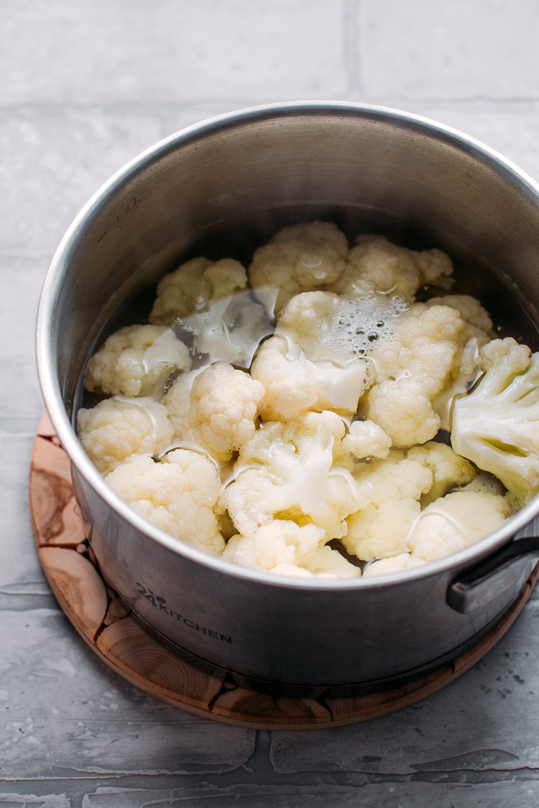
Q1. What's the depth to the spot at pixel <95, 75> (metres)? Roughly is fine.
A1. 0.60 metres

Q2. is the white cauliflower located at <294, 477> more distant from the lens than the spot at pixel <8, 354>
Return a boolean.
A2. false

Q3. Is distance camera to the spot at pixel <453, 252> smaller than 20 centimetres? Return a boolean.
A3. false

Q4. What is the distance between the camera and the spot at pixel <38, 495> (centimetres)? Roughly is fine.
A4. 47 centimetres

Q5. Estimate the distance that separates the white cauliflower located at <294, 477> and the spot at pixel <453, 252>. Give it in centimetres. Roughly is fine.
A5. 14 centimetres

